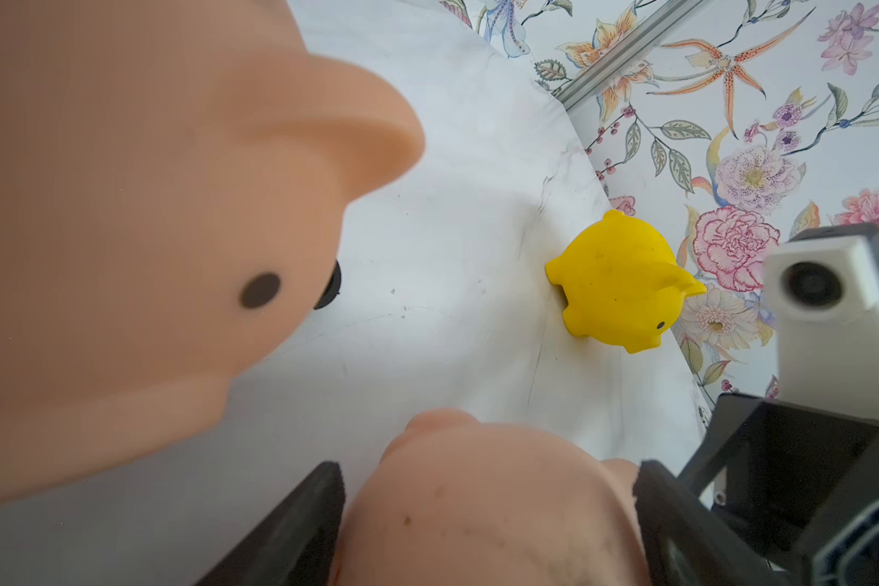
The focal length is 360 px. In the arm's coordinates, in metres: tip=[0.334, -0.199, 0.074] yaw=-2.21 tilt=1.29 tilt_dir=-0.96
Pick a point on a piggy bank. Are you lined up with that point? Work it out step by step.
Piggy bank: at (181, 147)
Where the gripper would land, going straight down: (491, 484)
Offset right in the image ~ -0.085 m
Offset up in the image ~ 0.023 m
Image right, in the arm's axes = (cos(yaw), sin(yaw)) = (cos(-2.21), sin(-2.21)) = (-0.597, -0.803)
Image up, in the arm's axes = (-sin(yaw), cos(yaw)) = (0.803, -0.597)
Move = offset right * image right + offset up * image up = -0.085 * (-0.597, -0.803) + 0.023 * (0.803, -0.597) = (0.069, 0.055) m
New position = tip + move = (0.334, -0.199) + (0.069, 0.055) = (0.403, -0.144) m
Length of the move = sqrt(0.069**2 + 0.055**2) = 0.088 m
Lined up (within 0.02 m)? 0.088 >= 0.02, so no
